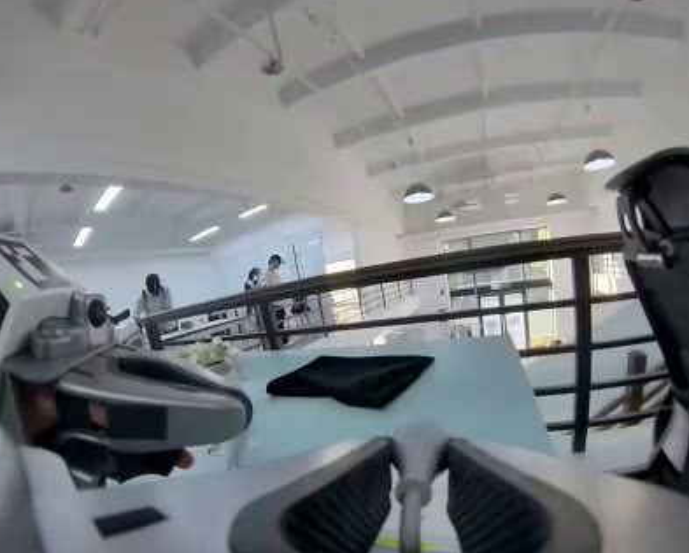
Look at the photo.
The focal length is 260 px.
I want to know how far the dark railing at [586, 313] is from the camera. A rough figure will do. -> 2 feet
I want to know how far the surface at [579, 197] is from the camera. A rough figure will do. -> 15 feet
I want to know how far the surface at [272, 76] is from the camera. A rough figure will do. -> 10 feet
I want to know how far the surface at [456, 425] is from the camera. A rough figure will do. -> 1 foot
